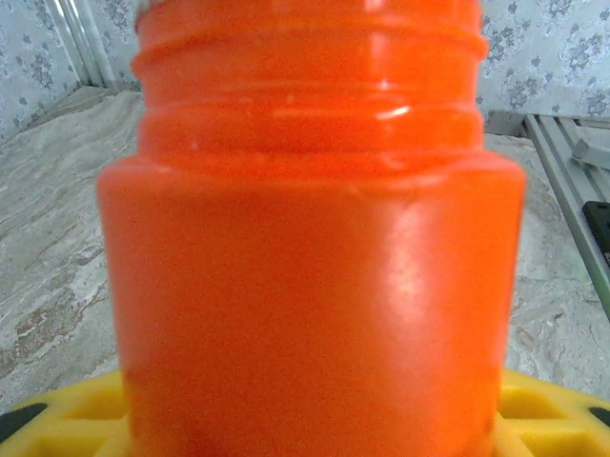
Checking: how far is the surface at (x=23, y=248) from the orange bottle at (x=315, y=267)? No need to be exact.
Around 43 centimetres.
Tell me how far into the scene the orange bottle at (x=315, y=267) sits, measured from the camera. No need to be exact.
Around 4 centimetres.
Which one's further back, the surface at (x=465, y=301) or the surface at (x=23, y=248)?
The surface at (x=23, y=248).
How far is the surface at (x=112, y=388) from where the picture was taken? No need to be exact.
Around 7 centimetres.
ok so the surface at (x=579, y=106) and the surface at (x=563, y=399), which one is further away from the camera in this shot
The surface at (x=579, y=106).
Distance between the surface at (x=579, y=106) and the surface at (x=46, y=61) please
No need to be exact.
Around 82 centimetres.
